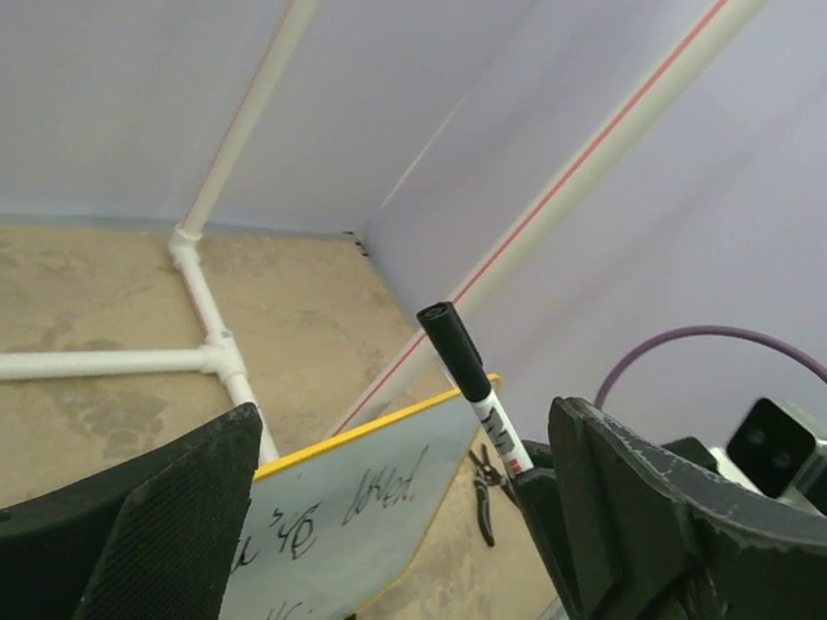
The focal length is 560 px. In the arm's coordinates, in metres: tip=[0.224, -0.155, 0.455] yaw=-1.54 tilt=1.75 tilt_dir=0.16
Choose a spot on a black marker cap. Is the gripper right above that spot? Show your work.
Black marker cap: pixel (441, 322)
Going straight down, the gripper lands: below the image
Offset right in the image ≈ 0.006 m
Offset up in the image ≈ 0.039 m
Image right, in the arm's axes = (cos(yaw), sin(yaw)) = (cos(-1.54), sin(-1.54)) = (0.031, -1.000)
Image up, in the arm's axes = (-sin(yaw), cos(yaw)) = (1.000, 0.031)
Move = offset right × image right + offset up × image up = 0.006 × (0.031, -1.000) + 0.039 × (1.000, 0.031) = (0.039, -0.005) m
Goal = tip + move = (0.224, -0.155) + (0.039, -0.005) = (0.263, -0.160) m
Distance to move = √(0.039² + (-0.005)²) = 0.039 m
Lined up (within 0.02 m)? 0.039 ≥ 0.02, so no
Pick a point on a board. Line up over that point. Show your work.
Board: pixel (345, 497)
Going straight down, the gripper lands: below the image
Offset right in the image ≈ 0.087 m
Offset up in the image ≈ 0.141 m
Image right, in the arm's axes = (cos(yaw), sin(yaw)) = (cos(-1.54), sin(-1.54)) = (0.031, -1.000)
Image up, in the arm's axes = (-sin(yaw), cos(yaw)) = (1.000, 0.031)
Move = offset right × image right + offset up × image up = 0.087 × (0.031, -1.000) + 0.141 × (1.000, 0.031) = (0.144, -0.083) m
Goal = tip + move = (0.224, -0.155) + (0.144, -0.083) = (0.368, -0.238) m
Distance to move = √(0.144² + (-0.083)²) = 0.166 m
Lined up before the move (within 0.02 m)? 0.166 ≥ 0.02, so no
